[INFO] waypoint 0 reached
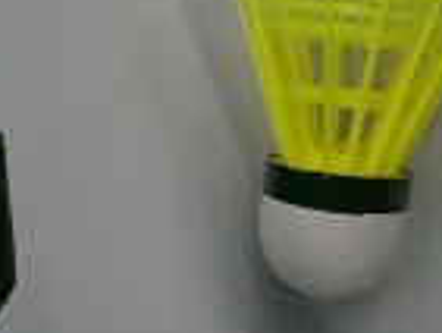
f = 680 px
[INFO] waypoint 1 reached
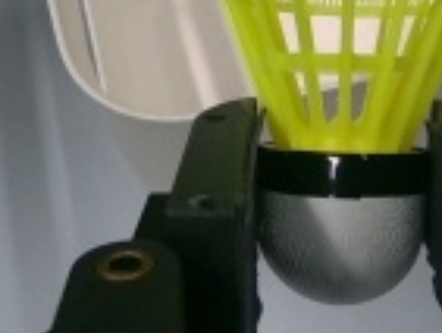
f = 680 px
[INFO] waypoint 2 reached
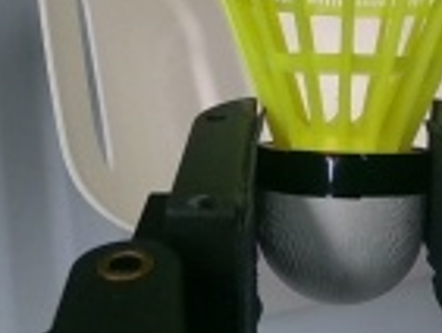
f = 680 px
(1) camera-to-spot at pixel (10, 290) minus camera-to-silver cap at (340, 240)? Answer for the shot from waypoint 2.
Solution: 9.1 inches.
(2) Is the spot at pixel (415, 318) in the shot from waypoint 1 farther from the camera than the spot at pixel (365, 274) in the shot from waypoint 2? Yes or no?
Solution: Yes.
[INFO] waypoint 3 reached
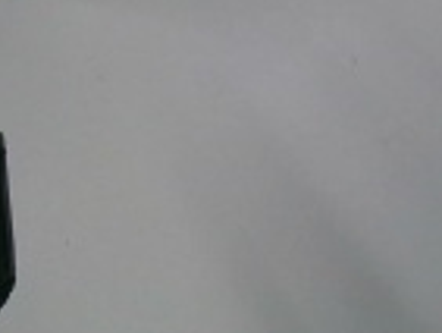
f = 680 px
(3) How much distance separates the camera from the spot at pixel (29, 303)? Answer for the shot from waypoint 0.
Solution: 5.9 inches.
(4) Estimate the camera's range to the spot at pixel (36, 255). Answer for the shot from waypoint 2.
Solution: 12.9 inches.
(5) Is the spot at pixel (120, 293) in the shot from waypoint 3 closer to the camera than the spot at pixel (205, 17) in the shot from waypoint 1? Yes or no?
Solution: Yes.
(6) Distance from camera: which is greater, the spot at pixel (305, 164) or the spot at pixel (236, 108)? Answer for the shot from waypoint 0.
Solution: The spot at pixel (236, 108).
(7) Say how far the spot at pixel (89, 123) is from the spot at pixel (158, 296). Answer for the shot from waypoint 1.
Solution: 11.7 inches.
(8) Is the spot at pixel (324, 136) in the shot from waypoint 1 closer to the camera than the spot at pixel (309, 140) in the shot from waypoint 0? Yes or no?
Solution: Yes.
